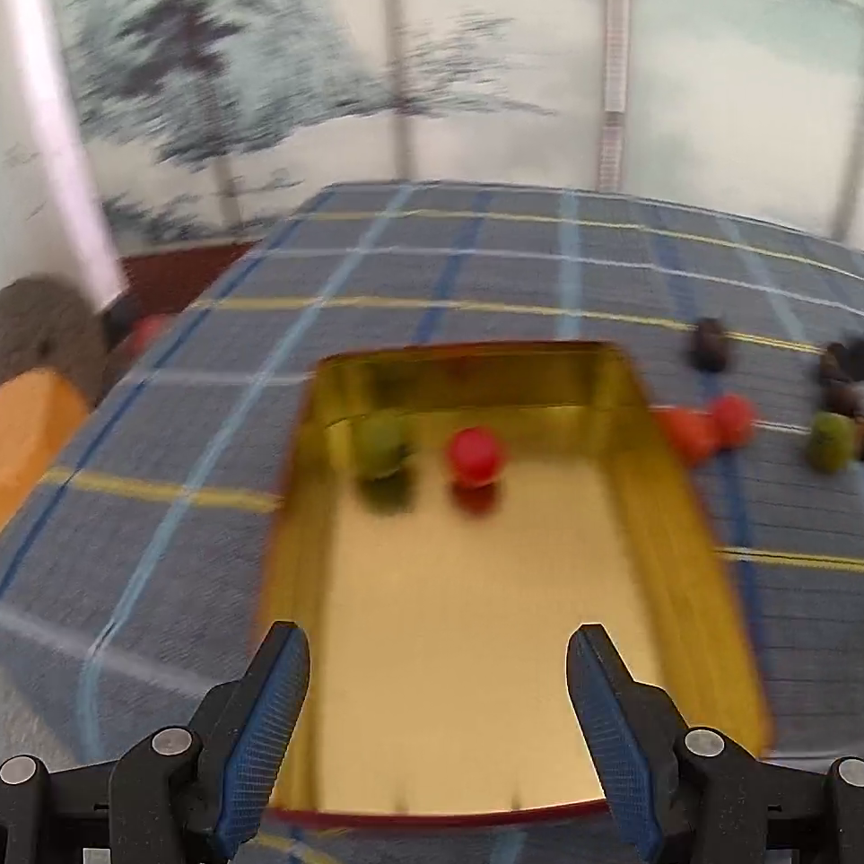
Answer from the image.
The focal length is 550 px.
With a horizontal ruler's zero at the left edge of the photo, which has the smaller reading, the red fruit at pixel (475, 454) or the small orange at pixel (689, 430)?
the red fruit
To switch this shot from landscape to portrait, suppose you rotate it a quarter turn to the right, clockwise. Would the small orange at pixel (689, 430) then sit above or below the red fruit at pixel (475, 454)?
below
